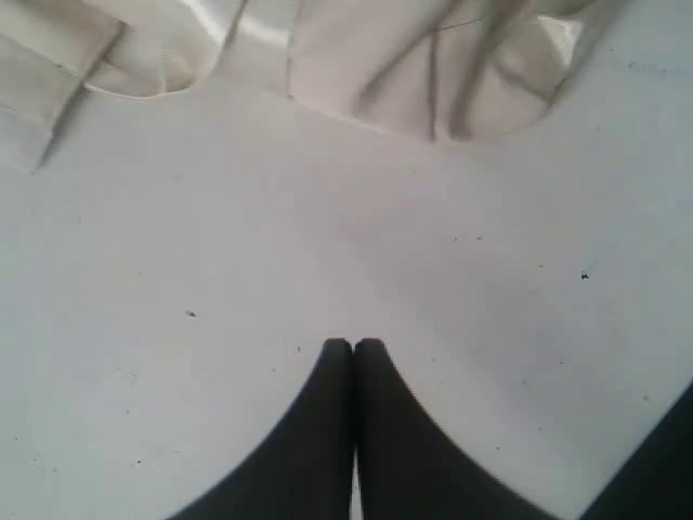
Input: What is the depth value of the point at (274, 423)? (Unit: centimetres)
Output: roughly 26.6 centimetres
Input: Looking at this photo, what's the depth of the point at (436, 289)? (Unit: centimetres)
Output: roughly 28.1 centimetres
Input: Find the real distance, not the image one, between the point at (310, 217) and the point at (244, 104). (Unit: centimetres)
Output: roughly 7.6 centimetres
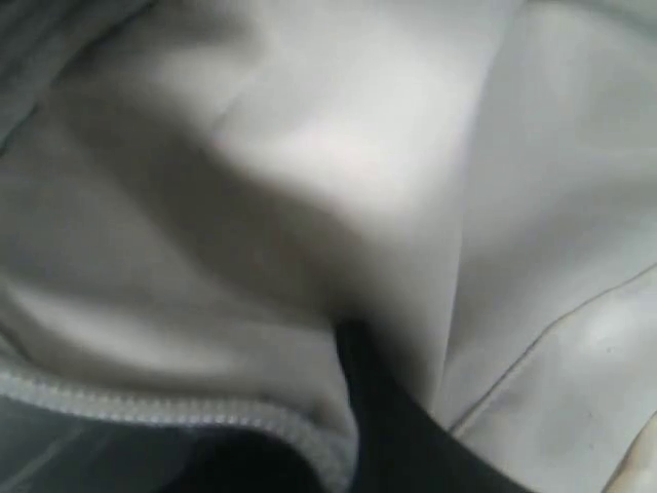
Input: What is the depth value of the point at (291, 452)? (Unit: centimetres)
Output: roughly 6.8 centimetres
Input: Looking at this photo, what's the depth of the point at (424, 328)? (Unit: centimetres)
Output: roughly 12.3 centimetres
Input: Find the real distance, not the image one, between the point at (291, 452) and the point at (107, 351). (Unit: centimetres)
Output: roughly 3.6 centimetres
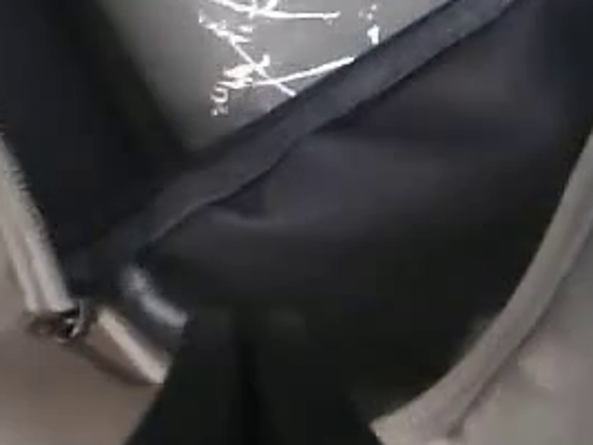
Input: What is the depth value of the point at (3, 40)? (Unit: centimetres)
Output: roughly 21.1 centimetres
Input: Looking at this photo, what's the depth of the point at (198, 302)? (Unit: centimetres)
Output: roughly 20.0 centimetres
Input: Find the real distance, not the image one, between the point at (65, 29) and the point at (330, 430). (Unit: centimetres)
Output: roughly 18.8 centimetres
